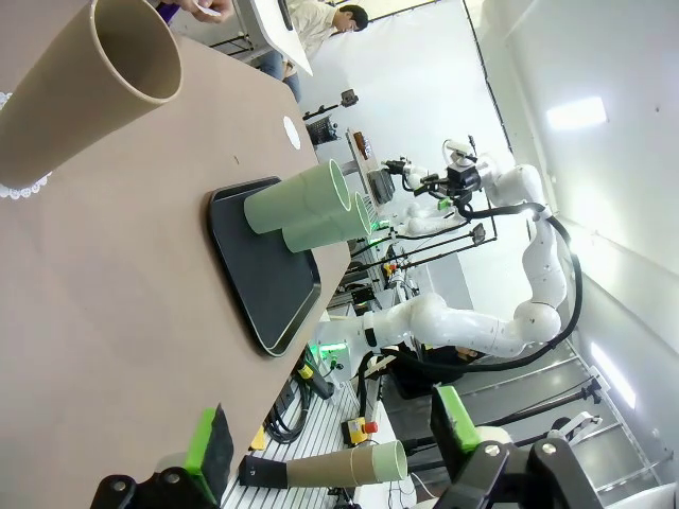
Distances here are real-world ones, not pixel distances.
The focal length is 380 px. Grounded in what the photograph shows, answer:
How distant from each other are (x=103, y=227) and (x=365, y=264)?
2214 mm

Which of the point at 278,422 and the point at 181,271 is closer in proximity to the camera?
the point at 181,271

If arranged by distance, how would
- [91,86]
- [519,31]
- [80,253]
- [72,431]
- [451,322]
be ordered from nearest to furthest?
[91,86] → [72,431] → [80,253] → [451,322] → [519,31]

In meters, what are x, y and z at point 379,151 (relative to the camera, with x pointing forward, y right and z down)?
(3.358, 0.412, -1.002)

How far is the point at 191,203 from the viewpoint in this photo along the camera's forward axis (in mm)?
467

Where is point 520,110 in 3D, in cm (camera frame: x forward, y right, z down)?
(341.1, 190.9, -154.8)

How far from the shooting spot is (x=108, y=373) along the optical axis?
26.8 cm

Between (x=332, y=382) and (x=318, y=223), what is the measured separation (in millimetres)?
538

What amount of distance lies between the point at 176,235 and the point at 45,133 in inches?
9.64

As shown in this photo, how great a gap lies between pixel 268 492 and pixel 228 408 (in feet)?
1.16

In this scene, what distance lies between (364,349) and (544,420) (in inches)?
95.43

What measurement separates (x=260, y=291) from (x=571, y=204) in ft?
11.67

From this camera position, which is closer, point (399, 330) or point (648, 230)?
point (399, 330)

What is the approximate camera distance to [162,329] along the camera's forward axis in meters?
0.35

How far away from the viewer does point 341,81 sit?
3179 millimetres

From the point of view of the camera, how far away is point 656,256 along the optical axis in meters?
2.07

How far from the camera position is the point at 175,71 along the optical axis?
8.34 inches

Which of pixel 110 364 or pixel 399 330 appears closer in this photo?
pixel 110 364

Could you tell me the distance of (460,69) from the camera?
121.75 inches

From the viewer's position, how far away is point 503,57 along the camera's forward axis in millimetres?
3257

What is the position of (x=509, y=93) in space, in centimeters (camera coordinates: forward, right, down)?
(336.4, 178.4, -170.6)

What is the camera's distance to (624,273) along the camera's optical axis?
2.53 meters

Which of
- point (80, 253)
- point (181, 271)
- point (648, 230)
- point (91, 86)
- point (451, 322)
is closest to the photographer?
point (91, 86)
